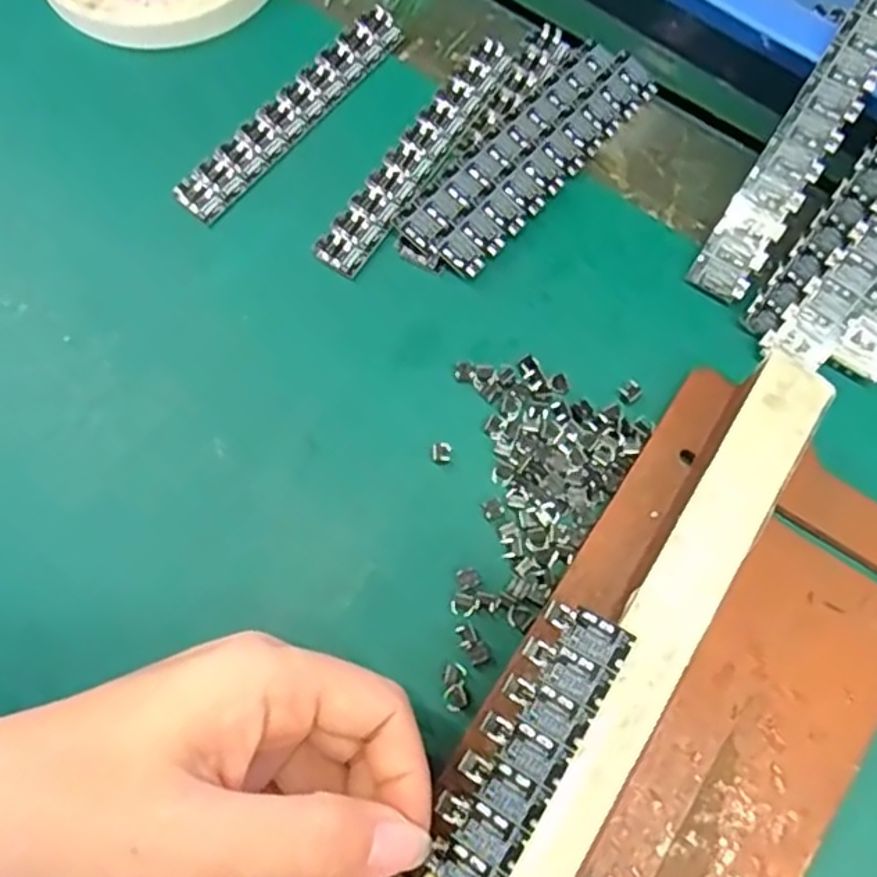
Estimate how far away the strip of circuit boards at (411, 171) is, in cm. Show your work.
Opposite edges: (502, 43), (328, 266)
Actual size ≈ 10.4 cm
Apparent size = sqrt((502 - 328)^2 + (266 - 43)^2) = 283 px
Focal length ≈ 790 px
Depth = focal length * actual size / apparent size = 790 * 10.4 / 283 = 29.0 cm
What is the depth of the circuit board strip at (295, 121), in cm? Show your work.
Opposite edges: (186, 210), (394, 19)
Actual size ≈ 10.6 cm
Apparent size = sqrt((394 - 186)^2 + (210 - 19)^2) = 282 px
Depth = focal length * actual size / apparent size = 790 * 10.6 / 282 = 29.7 cm
